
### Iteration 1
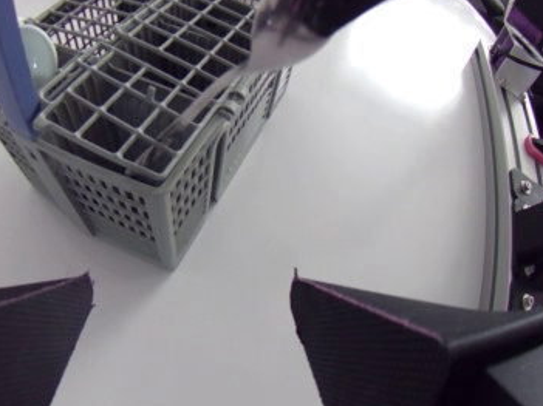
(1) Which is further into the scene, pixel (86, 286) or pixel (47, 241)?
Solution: Pixel (47, 241).
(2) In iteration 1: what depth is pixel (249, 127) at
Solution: About 0.248 meters.
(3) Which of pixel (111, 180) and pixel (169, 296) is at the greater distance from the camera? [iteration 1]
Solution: Pixel (169, 296).

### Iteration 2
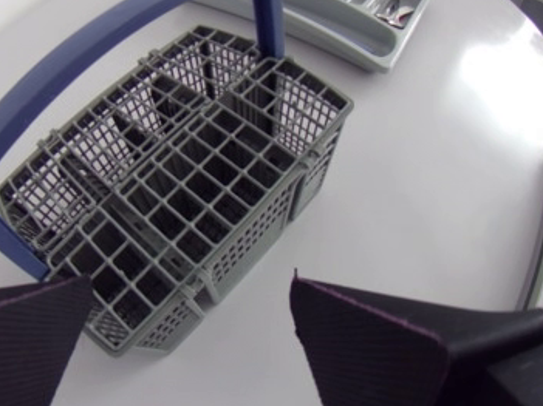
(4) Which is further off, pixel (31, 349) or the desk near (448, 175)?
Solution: The desk near (448, 175).
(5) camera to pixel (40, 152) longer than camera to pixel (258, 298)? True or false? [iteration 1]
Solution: False.
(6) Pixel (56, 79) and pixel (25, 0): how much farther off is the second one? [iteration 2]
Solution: About 0.362 meters.
